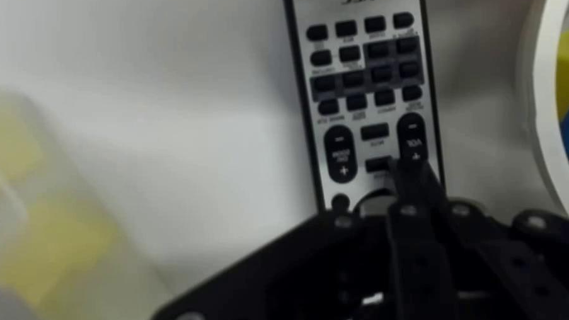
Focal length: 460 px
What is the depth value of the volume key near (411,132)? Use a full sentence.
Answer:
The volume key near (411,132) appears at a camera distance of 181 millimeters.
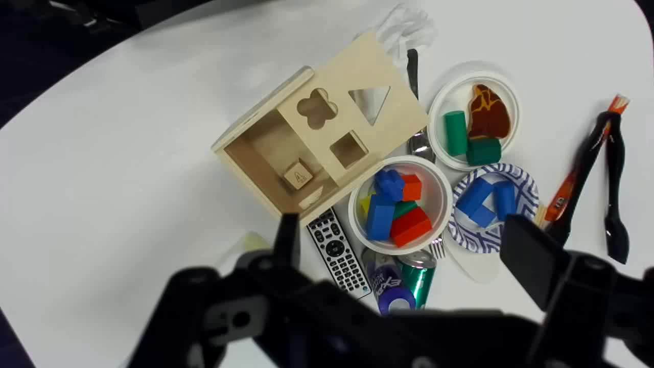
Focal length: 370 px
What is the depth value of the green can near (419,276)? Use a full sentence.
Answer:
The green can near (419,276) appears at a camera distance of 588 millimeters.
